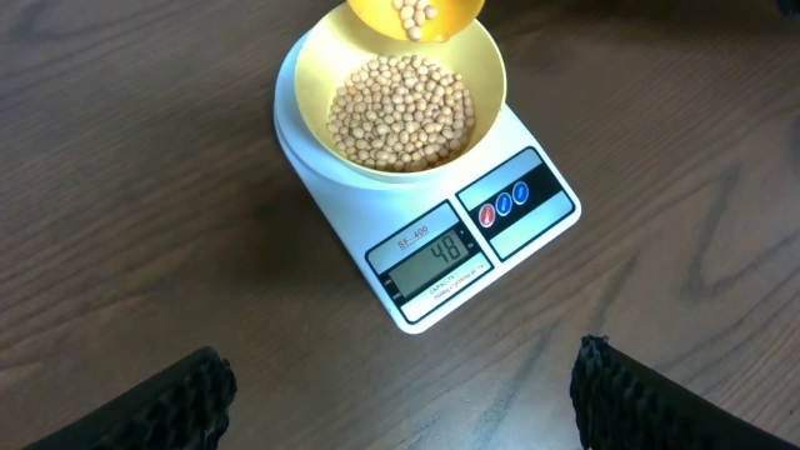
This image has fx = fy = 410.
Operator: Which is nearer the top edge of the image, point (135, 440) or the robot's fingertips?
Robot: the robot's fingertips
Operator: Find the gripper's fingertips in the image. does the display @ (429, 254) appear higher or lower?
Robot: higher
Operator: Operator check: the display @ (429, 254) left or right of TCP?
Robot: right
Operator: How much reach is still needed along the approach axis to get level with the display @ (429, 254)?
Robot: 161 mm
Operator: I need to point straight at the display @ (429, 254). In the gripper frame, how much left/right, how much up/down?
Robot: right: 18 mm, then down: 62 mm
